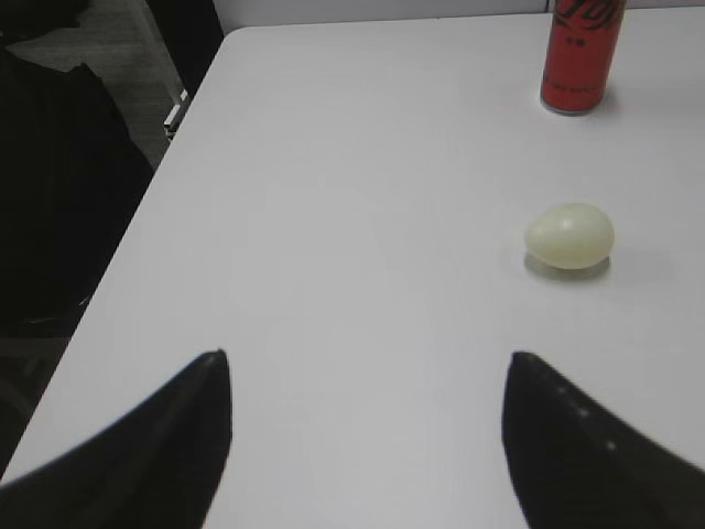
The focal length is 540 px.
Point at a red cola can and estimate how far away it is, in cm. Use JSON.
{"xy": [578, 54], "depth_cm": 44.3}
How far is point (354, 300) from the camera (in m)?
0.38
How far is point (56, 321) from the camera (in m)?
0.75
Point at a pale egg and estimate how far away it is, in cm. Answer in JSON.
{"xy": [568, 235], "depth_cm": 35.1}
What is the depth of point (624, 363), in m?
0.34
